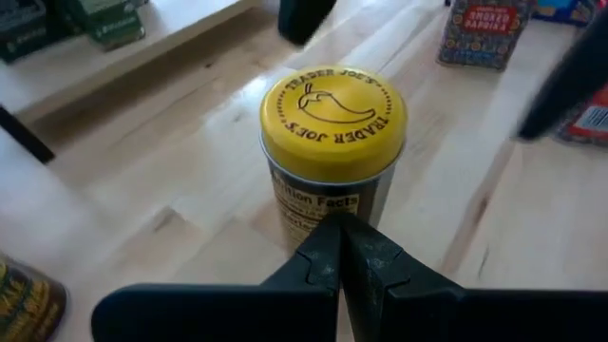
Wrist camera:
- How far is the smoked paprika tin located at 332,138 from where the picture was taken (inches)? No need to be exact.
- 4 inches
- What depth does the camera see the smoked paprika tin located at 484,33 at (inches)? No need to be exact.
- 11 inches
